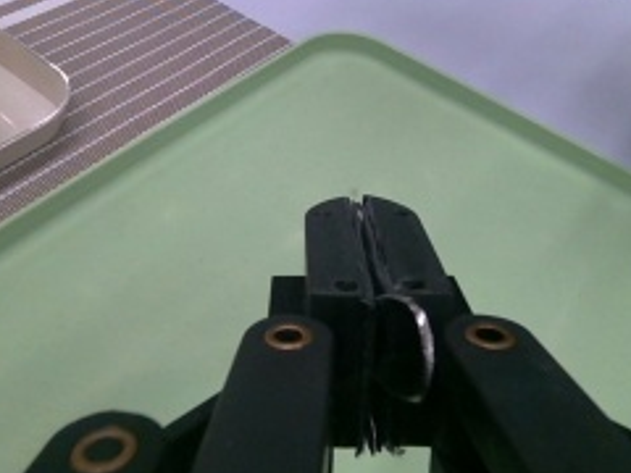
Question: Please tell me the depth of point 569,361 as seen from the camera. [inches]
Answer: Around 9.3 in

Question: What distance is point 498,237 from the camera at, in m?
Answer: Around 0.274 m

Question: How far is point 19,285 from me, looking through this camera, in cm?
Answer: Around 22.3 cm

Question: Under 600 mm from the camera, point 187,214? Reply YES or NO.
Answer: YES

